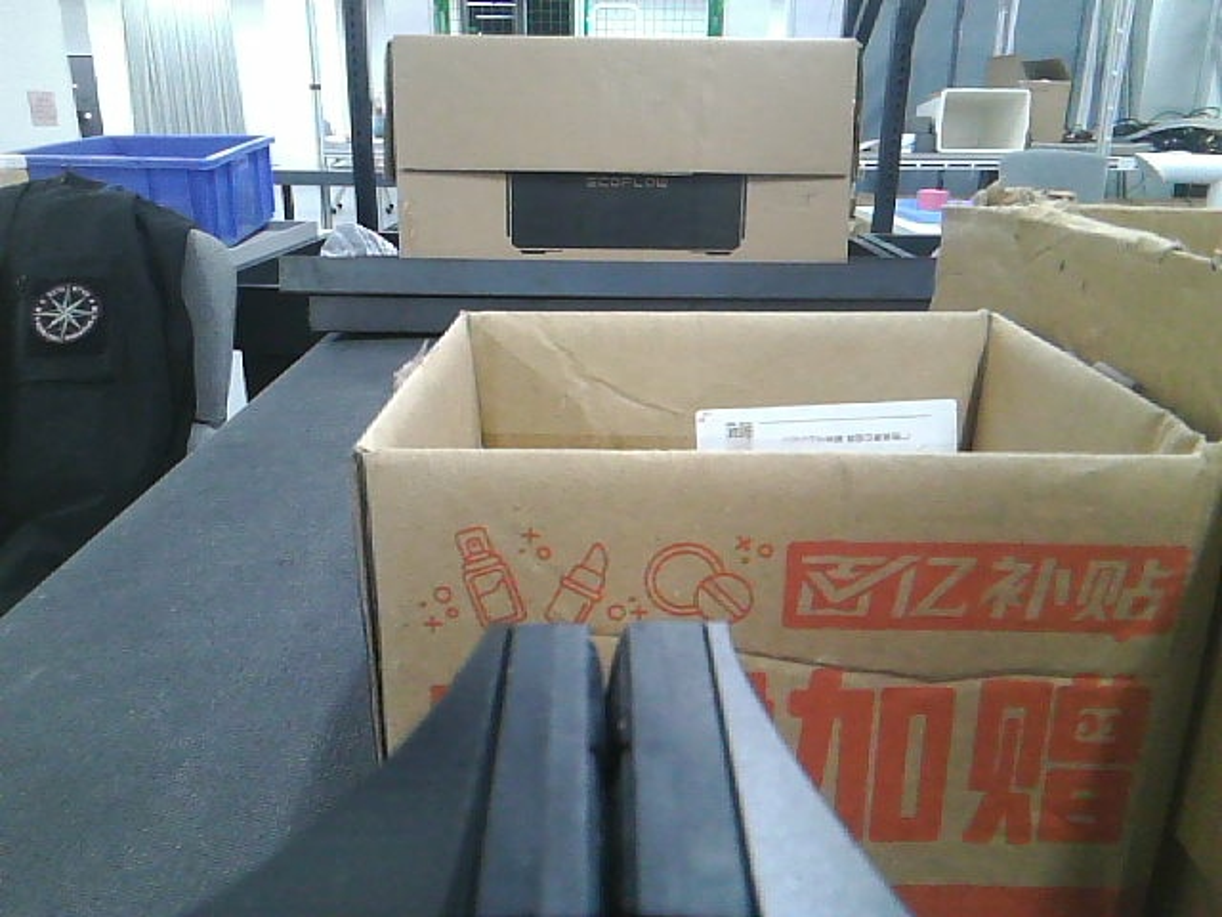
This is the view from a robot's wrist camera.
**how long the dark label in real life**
About 26.0cm, I think.

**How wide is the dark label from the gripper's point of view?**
7.7cm wide.

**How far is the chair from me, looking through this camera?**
It's roughly 98.4cm from the lens.

